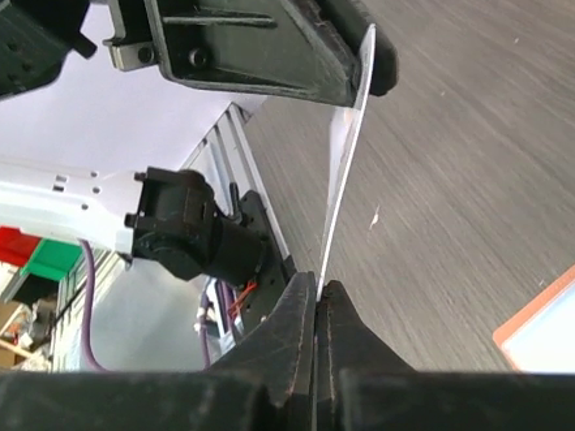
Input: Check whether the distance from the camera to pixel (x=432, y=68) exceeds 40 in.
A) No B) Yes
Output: A)
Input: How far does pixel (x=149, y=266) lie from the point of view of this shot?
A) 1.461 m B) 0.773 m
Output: B)
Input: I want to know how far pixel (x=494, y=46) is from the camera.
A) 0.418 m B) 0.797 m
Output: A)
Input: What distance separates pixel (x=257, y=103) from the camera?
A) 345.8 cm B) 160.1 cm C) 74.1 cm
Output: C)
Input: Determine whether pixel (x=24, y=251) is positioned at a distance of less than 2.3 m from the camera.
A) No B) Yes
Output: B)
